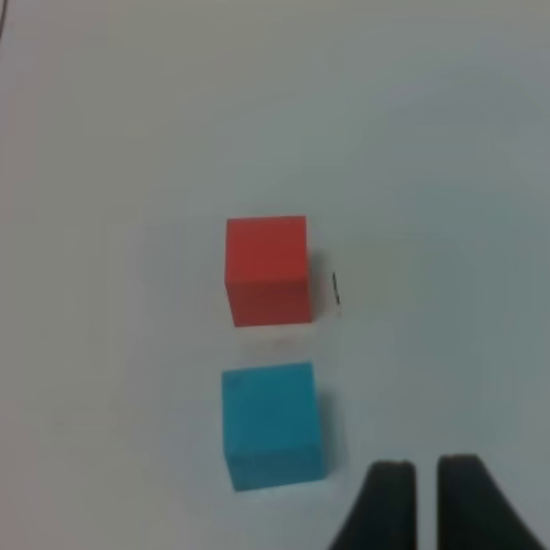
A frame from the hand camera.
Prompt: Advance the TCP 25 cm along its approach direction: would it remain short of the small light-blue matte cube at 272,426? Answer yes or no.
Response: no

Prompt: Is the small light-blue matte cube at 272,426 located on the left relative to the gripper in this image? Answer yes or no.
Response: yes

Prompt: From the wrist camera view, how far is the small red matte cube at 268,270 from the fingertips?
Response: 28.1 cm

